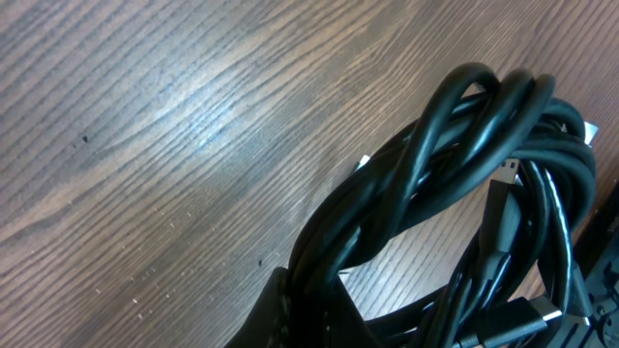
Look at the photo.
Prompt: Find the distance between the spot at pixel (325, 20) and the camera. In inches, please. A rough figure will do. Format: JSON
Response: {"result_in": 10}

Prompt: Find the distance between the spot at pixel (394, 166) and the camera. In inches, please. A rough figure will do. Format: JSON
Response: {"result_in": 3}

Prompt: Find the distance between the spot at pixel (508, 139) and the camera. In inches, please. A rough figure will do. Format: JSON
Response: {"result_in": 3}

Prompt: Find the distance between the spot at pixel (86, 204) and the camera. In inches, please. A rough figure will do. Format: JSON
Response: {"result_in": 8}

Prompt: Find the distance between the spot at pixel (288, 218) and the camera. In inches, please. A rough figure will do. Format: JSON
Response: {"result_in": 9}

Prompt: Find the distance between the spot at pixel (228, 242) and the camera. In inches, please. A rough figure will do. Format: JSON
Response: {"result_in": 9}

